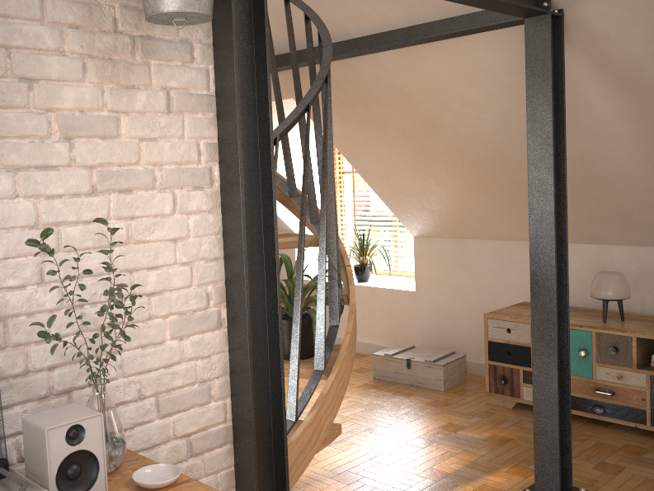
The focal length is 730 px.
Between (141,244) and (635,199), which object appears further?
(635,199)

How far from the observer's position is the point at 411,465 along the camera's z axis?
13.7 ft

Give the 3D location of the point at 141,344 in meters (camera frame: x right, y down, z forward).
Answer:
(-0.51, 0.27, 2.00)

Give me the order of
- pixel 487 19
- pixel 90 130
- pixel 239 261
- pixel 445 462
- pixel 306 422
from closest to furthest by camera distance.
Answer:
1. pixel 90 130
2. pixel 239 261
3. pixel 306 422
4. pixel 487 19
5. pixel 445 462

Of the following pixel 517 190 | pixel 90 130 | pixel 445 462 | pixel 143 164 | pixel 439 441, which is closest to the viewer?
pixel 90 130

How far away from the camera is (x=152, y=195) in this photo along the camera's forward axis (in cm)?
200

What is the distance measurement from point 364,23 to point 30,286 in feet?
9.54

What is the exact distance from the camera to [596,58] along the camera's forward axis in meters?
3.67

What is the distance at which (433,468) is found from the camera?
4.12 m

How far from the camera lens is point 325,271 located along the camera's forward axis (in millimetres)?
2883

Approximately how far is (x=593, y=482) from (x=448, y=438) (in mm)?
925

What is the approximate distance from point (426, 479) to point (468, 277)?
88.1 inches

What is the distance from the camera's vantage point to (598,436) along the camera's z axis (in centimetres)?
451

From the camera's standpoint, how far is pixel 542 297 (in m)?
3.59

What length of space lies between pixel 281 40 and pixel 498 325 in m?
2.40

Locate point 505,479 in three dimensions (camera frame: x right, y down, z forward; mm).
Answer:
(945, 1234, 3951)

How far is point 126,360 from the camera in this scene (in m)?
1.97

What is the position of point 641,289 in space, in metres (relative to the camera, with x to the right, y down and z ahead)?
(2.09, 0.29, 4.97)

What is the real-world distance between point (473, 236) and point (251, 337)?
12.7 ft

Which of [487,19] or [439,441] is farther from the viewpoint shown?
[439,441]

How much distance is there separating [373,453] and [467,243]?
212cm

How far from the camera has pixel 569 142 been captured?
4.32 meters

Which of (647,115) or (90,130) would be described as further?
(647,115)
